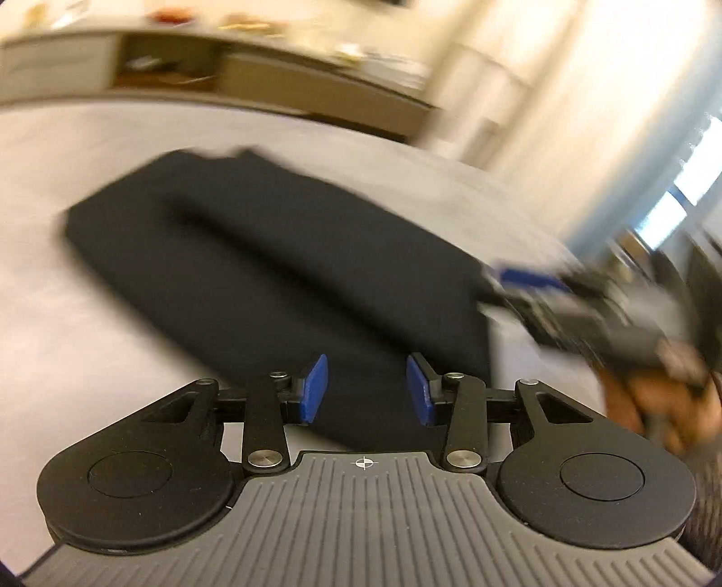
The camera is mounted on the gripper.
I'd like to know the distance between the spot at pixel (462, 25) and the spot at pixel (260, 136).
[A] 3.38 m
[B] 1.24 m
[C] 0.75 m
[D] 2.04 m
[D] 2.04 m
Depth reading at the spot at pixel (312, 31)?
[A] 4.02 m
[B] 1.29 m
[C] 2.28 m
[B] 1.29 m
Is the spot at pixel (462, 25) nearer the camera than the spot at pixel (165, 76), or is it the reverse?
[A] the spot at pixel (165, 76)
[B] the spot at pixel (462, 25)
[A] the spot at pixel (165, 76)
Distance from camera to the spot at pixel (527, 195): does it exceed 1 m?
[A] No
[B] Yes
[B] Yes
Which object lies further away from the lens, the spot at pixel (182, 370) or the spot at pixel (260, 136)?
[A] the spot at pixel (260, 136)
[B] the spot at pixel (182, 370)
[A] the spot at pixel (260, 136)
